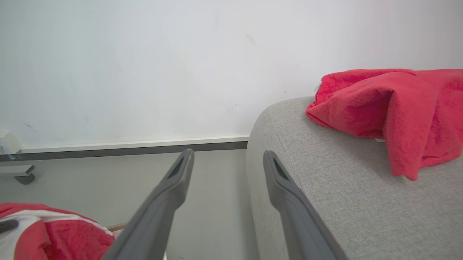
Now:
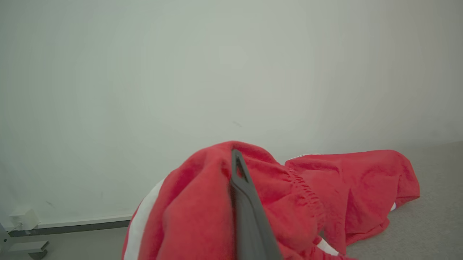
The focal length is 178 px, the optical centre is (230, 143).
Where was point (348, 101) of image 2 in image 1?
[388, 26]
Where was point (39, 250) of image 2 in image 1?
[25, 173]
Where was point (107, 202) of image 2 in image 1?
[96, 128]
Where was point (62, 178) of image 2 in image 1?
[40, 96]
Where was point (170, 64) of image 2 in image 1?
out of view
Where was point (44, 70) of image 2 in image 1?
out of view
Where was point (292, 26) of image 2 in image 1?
out of view
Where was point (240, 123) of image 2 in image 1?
[254, 38]
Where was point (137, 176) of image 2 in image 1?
[127, 99]
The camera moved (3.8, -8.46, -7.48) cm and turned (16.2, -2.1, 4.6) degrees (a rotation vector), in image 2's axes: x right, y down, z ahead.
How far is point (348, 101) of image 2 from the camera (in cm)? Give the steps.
Same point in image 1: (388, 26)
Lens distortion: too large to triangulate
Depth ≈ 65.2 cm
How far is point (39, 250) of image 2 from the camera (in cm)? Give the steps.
Same point in image 1: (25, 173)
Lens distortion: too large to triangulate
Depth ≈ 65.2 cm
